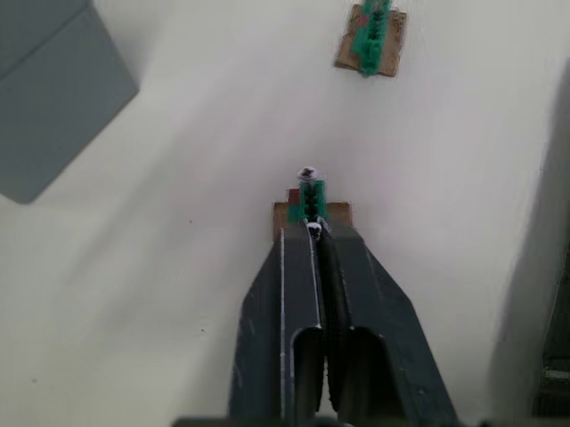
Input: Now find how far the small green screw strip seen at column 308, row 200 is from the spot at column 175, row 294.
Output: 2.0 in
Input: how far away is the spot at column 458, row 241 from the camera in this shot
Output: 4.5 in
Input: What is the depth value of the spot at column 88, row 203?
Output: 5.0 in
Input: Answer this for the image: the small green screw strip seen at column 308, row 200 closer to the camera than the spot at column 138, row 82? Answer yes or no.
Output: Yes
